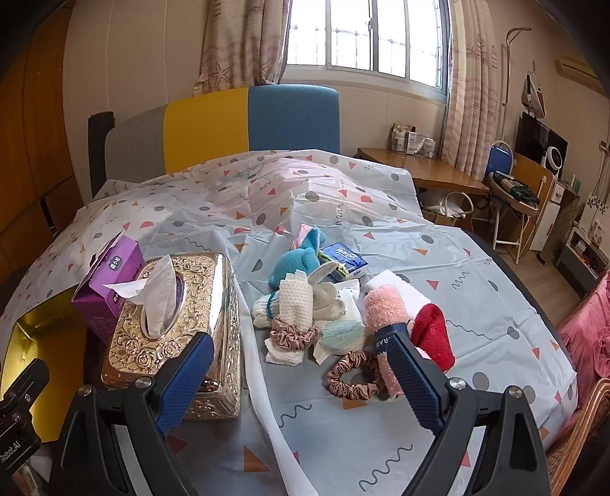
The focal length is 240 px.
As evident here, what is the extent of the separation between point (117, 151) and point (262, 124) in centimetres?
71.4

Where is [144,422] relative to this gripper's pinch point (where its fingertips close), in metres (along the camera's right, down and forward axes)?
(-0.049, 0.011, -0.082)

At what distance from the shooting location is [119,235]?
0.223 meters

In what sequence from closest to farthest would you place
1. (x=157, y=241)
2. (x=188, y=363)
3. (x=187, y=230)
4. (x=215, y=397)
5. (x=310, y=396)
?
(x=188, y=363) < (x=215, y=397) < (x=310, y=396) < (x=157, y=241) < (x=187, y=230)

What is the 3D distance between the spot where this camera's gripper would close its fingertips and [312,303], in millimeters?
151

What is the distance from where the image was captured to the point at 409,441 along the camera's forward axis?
17.5 centimetres

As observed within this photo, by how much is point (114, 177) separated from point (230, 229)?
87.5 centimetres

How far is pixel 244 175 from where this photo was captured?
0.725 m

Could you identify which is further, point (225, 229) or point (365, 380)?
point (225, 229)

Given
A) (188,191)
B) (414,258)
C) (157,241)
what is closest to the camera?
(414,258)

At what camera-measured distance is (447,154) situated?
42.35 inches

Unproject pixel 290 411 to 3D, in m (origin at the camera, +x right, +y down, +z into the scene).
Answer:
(-0.010, 0.153, 0.213)

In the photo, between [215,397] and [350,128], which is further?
[350,128]

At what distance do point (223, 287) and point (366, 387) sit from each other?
18.5 centimetres

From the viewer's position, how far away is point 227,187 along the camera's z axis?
0.707 m

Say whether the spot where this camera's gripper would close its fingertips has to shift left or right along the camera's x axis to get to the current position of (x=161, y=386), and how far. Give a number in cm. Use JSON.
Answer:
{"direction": "left", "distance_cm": 5.2}

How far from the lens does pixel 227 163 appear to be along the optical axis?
809 mm

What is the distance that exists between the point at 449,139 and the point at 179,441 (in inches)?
63.33

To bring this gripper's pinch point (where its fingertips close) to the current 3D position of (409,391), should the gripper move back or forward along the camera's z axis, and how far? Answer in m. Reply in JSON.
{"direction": "back", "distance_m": 0.050}

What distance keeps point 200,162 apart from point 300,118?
45.0cm

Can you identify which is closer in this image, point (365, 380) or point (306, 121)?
point (365, 380)

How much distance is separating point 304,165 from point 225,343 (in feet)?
1.980

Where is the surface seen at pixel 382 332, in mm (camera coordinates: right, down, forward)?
(90, 72, 238)

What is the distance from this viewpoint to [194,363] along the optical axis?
0.091 meters

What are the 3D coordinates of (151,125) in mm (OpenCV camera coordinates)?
(-657, -624, 742)

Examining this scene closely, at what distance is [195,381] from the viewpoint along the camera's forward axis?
0.292ft

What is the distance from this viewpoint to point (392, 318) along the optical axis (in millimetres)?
239
